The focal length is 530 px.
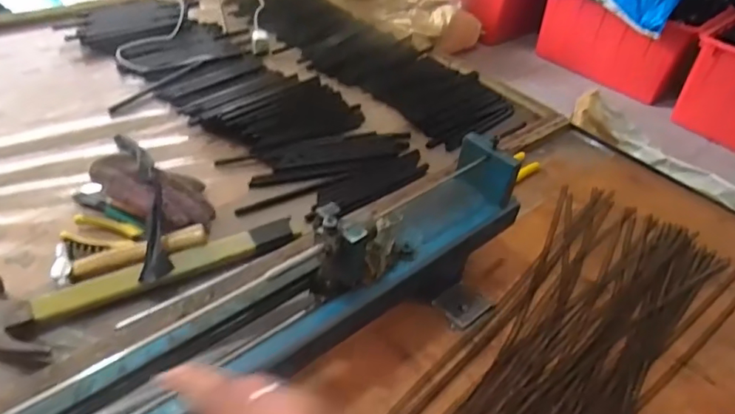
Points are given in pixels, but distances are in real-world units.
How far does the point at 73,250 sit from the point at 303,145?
33.5 centimetres

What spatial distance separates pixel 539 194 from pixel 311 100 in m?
0.37

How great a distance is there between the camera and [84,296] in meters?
0.53

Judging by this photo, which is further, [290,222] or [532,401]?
[290,222]

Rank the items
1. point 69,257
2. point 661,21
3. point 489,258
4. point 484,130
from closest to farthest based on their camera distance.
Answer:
point 69,257 < point 489,258 < point 484,130 < point 661,21

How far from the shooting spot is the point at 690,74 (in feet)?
8.03

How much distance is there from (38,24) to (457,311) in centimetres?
91.7

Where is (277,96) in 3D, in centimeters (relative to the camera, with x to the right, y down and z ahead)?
(-14.0, -17.2, 83.0)

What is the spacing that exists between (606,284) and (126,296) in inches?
21.17

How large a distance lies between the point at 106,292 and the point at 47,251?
113mm

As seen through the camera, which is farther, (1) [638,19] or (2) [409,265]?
(1) [638,19]

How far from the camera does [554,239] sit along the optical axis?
27.39 inches

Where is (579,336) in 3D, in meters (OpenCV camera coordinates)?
(0.224, 0.137, 0.565)

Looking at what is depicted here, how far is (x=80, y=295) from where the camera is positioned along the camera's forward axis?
534 millimetres

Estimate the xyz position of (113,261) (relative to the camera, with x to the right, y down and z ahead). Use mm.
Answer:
(-271, 58, 571)

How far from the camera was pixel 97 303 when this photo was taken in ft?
1.74

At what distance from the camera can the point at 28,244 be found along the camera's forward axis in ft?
1.99

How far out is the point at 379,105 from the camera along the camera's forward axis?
908 mm

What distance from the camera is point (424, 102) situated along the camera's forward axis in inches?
36.75

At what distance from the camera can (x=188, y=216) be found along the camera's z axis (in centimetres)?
63.2

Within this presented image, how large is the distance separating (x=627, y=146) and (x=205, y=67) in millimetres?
799

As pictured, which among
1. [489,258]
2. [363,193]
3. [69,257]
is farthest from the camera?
[363,193]

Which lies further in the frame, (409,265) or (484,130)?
(484,130)
